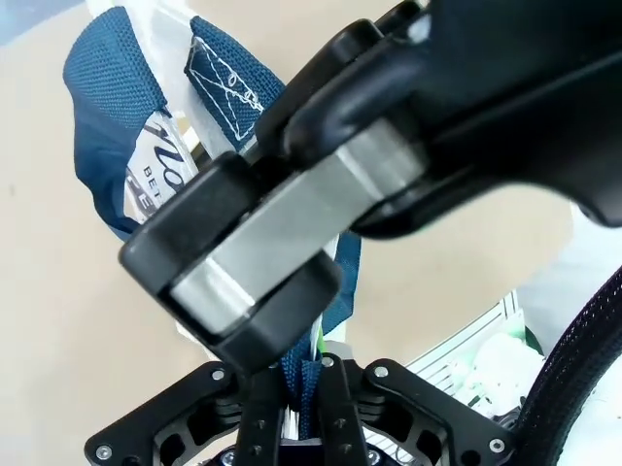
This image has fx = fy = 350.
please estimate depth for pixel [45, 80]
(A) 28.8 cm
(B) 7.8 cm
(C) 15.0 cm
Answer:
A
Where along the depth axis is pixel [135, 296], counting from the camera?
(A) 71.2 cm
(B) 145.6 cm
(C) 34.9 cm
Answer:
C
Does the camera see pixel [227, 343] from a shorter distance than pixel [436, 410]?
(A) Yes
(B) No
Answer:
A
Give the depth of pixel [106, 294] relative to the camera.
(A) 57.2 cm
(B) 33.8 cm
(C) 19.9 cm
Answer:
B
is pixel [319, 411] closer than 4.5 cm to the camera
(A) Yes
(B) No
Answer:
B
